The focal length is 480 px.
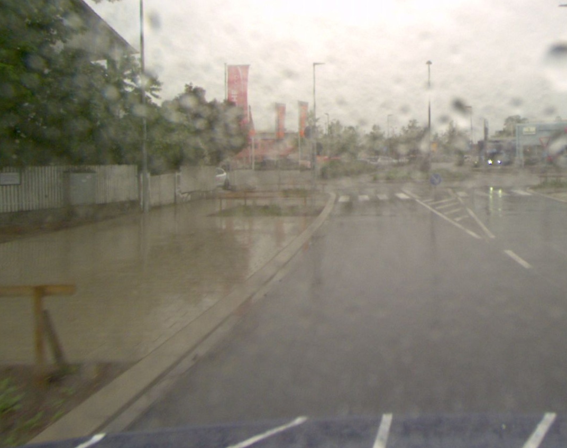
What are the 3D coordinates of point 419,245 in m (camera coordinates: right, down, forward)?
(2.89, 0.46, 9.81)

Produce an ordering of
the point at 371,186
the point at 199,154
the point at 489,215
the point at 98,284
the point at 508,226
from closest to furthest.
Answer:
the point at 98,284 < the point at 508,226 < the point at 489,215 < the point at 199,154 < the point at 371,186

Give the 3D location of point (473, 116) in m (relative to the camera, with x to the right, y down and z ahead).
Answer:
(23.67, -13.16, 55.45)

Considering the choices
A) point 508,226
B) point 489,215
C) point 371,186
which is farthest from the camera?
point 371,186

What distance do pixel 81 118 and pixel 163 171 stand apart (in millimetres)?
7190

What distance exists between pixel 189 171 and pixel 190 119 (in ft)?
20.8

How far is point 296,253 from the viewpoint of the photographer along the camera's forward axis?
9.86 m

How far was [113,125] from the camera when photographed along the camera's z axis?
60.3 feet

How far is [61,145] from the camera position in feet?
49.8

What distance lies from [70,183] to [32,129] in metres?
1.67

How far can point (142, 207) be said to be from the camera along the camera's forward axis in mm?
17854

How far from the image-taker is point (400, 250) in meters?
9.35

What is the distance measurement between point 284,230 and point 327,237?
1701mm

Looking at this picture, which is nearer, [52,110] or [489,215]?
[489,215]

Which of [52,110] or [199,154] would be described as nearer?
[52,110]

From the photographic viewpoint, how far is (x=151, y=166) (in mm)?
18479

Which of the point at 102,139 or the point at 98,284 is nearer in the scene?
the point at 98,284

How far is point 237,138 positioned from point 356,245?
16017mm

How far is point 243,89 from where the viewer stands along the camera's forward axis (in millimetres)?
31053

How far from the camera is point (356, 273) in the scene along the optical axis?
25.1 ft

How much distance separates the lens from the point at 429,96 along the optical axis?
27.8 m

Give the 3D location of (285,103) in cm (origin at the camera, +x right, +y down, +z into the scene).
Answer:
(72, -1564, 6248)

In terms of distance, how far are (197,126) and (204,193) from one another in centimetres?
390
